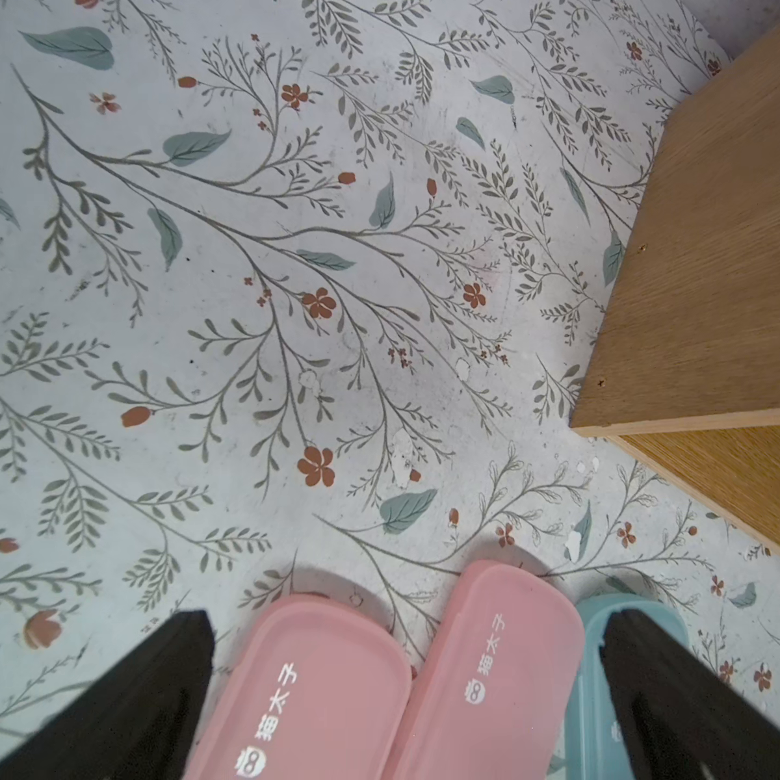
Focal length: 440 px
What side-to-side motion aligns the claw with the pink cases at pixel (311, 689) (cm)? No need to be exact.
Left: 4 centimeters
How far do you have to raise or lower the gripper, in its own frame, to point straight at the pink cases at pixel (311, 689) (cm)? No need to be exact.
Down: 9 centimeters
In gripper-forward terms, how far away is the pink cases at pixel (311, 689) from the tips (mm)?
43 millimeters
